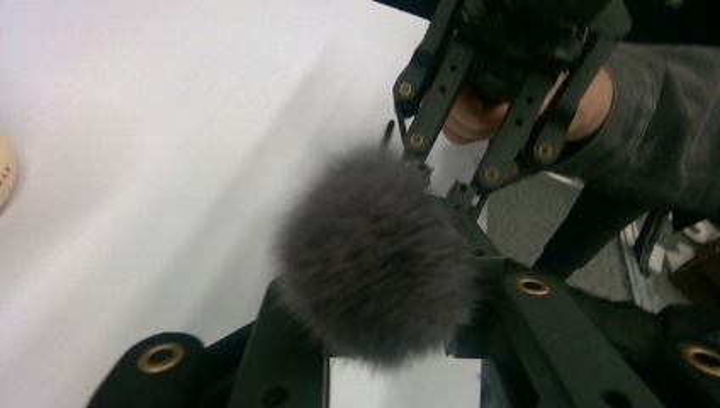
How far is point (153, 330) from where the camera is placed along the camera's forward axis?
0.18 meters

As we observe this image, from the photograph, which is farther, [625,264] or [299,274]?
[625,264]

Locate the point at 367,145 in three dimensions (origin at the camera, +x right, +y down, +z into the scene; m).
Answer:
(0.006, -0.048, 0.302)

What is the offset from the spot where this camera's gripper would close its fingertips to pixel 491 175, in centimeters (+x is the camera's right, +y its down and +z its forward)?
(4.5, -1.9, 4.0)

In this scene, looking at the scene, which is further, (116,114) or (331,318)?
(116,114)

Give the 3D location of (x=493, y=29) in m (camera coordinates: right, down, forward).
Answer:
(0.056, -0.073, 0.154)

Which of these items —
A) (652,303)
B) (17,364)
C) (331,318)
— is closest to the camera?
(331,318)

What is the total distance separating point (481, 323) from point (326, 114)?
0.26 meters

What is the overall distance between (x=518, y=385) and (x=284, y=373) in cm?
4.1

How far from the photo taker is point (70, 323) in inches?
7.00

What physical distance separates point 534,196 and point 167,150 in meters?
1.23

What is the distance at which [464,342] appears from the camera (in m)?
0.08

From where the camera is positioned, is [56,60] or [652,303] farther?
[652,303]

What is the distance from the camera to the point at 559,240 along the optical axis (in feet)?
1.67

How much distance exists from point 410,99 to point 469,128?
0.06m

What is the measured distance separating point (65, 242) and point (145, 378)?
188 millimetres

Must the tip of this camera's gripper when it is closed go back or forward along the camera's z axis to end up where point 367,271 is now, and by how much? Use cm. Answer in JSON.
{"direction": "back", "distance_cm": 5.0}

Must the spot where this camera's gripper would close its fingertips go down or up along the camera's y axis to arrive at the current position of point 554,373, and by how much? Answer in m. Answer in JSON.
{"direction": "down", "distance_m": 0.017}

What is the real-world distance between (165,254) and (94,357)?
5.9cm

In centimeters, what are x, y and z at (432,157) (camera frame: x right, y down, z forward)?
(6.1, -4.0, 31.2)

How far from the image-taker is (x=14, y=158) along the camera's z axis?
0.20m

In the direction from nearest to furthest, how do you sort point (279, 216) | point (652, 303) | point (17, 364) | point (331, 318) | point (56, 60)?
point (331, 318) → point (17, 364) → point (279, 216) → point (56, 60) → point (652, 303)

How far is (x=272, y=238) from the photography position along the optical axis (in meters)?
0.23

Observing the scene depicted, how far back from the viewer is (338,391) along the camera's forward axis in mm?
190

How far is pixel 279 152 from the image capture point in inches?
10.81

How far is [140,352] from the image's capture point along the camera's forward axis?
0.212 feet

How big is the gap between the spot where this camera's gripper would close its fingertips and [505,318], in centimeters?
4.9
